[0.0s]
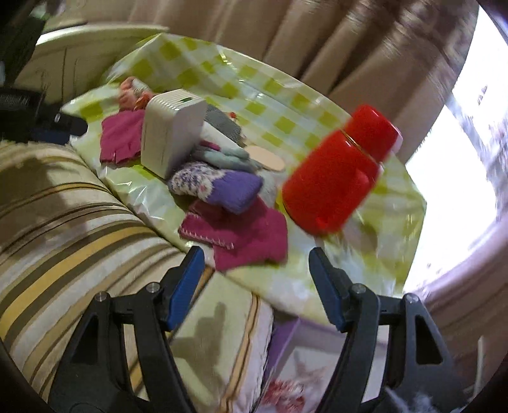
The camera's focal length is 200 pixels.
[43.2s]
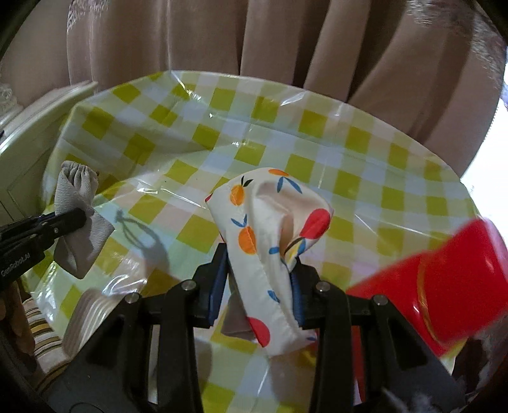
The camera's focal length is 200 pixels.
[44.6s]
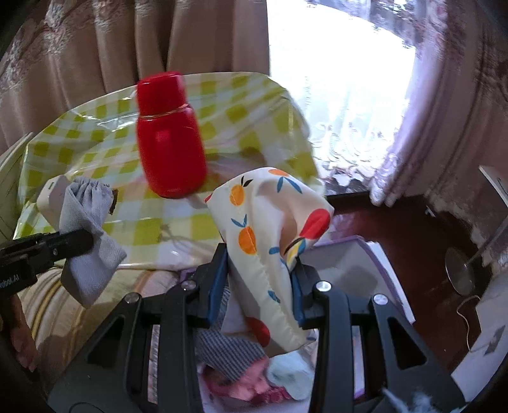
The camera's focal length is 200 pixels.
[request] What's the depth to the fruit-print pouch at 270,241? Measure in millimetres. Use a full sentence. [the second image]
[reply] In camera coordinates, the fruit-print pouch at 270,241 has a depth of 96 millimetres.
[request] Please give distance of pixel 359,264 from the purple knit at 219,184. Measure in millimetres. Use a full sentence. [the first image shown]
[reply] The straight-line distance between pixel 359,264 and the purple knit at 219,184 is 305 millimetres.
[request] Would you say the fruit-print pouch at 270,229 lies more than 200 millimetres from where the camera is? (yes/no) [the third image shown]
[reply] no
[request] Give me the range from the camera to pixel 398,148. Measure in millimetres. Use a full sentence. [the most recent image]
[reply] The camera sees pixel 398,148 at a depth of 844 millimetres.
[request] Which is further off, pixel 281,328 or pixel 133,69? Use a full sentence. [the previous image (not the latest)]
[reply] Out of pixel 281,328 and pixel 133,69, the one further from the camera is pixel 133,69.
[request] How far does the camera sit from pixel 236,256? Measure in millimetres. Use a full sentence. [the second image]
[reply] The distance between the camera and pixel 236,256 comes out to 100 millimetres.
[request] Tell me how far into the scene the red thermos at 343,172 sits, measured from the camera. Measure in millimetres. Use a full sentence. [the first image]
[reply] Along the camera's viewing axis, the red thermos at 343,172 is 259 millimetres out.
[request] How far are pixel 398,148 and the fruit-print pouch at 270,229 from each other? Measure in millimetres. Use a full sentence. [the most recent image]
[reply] The distance from pixel 398,148 to the fruit-print pouch at 270,229 is 1116 millimetres.
